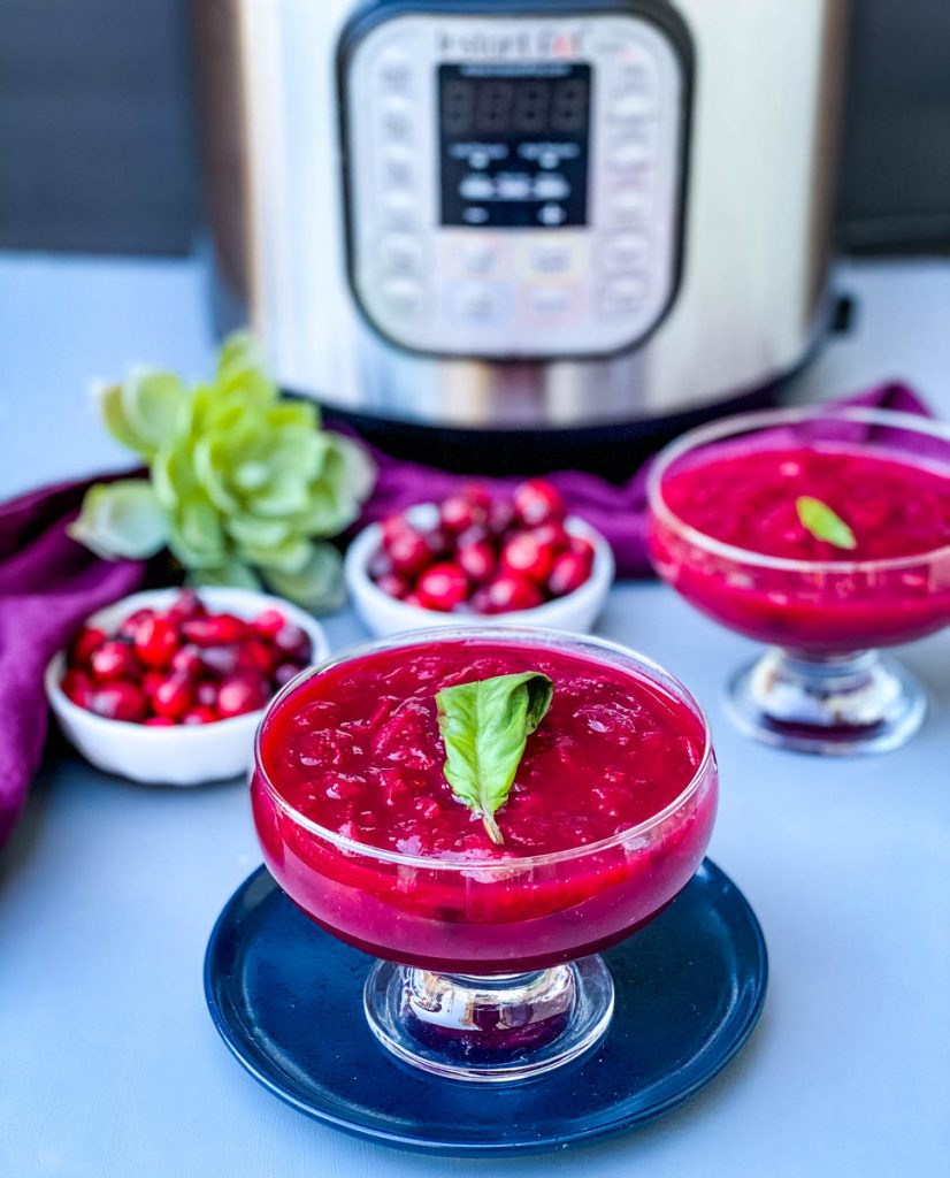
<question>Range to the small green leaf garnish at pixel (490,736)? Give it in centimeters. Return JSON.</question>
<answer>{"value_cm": 61.2}</answer>
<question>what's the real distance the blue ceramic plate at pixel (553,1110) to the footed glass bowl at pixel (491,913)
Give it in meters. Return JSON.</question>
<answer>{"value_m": 0.059}</answer>
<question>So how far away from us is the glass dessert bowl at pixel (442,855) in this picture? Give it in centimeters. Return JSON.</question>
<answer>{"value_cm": 59.5}</answer>
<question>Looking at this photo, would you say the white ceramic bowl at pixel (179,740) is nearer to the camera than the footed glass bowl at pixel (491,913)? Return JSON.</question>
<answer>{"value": false}</answer>
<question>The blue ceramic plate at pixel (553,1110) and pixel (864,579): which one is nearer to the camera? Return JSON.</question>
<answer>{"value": "blue ceramic plate at pixel (553,1110)"}</answer>
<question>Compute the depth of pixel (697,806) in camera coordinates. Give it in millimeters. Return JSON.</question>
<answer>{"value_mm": 616}</answer>
